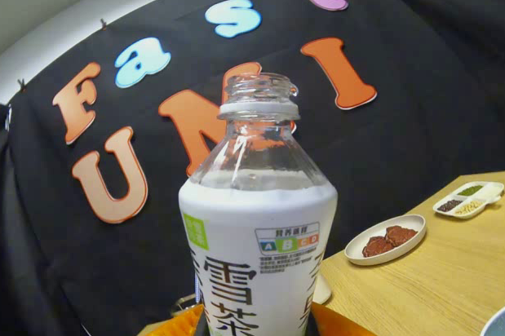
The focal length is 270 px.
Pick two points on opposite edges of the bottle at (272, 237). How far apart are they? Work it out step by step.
Physical span ≈ 4.9 cm
Opposite edges: (192, 253), (330, 226)
Apparent span = √((330 - 192)² + (253 - 226)²) = 141 px
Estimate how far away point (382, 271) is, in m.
0.452
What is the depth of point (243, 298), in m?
0.088
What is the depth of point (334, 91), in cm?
76.9
